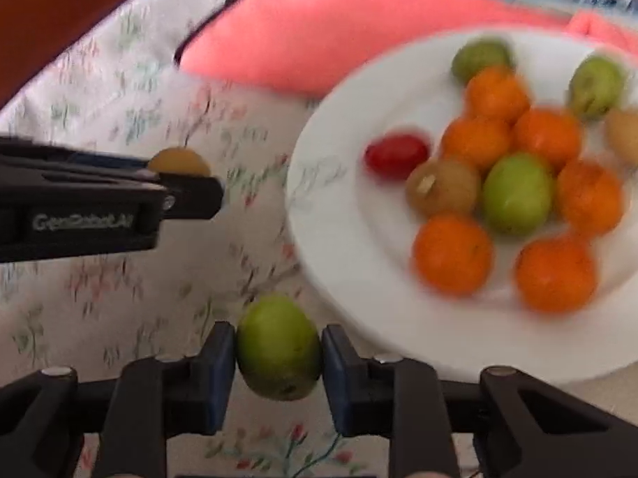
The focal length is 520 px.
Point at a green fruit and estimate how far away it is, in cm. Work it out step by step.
Pixel: (276, 337)
Endpoints: (278, 295), (278, 400)
Apparent size = 400 − 295 = 105 px
Physical size ≈ 2.8 cm
Distance from the camera = focal length × physical size / apparent size = 520 × 2.8 / 105 = 13.9 cm
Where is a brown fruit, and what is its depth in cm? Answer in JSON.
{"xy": [442, 186], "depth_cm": 19.2}
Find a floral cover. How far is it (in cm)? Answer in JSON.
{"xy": [39, 315], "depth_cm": 25.6}
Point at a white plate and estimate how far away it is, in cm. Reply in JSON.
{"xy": [353, 227], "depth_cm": 21.7}
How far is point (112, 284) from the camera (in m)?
0.253
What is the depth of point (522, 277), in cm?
16.4
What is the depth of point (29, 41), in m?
0.368
